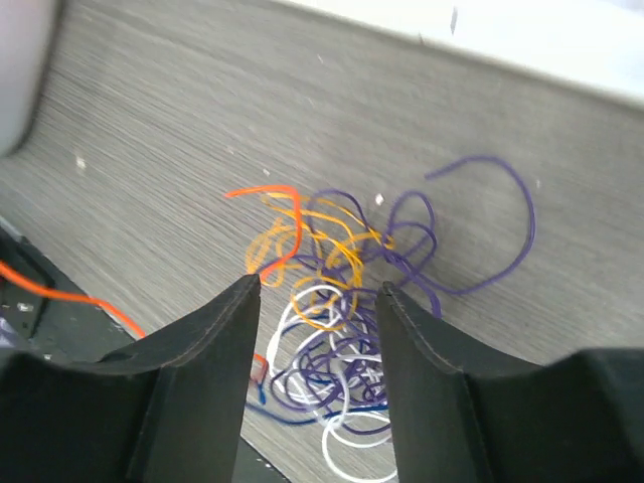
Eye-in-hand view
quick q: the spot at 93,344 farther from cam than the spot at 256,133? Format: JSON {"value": true}
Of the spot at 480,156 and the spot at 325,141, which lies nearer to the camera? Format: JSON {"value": "spot at 480,156"}
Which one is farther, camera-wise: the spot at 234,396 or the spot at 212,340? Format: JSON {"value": "spot at 234,396"}
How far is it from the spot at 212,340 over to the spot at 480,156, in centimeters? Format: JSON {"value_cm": 17.1}
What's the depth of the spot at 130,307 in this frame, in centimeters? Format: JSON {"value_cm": 32.1}
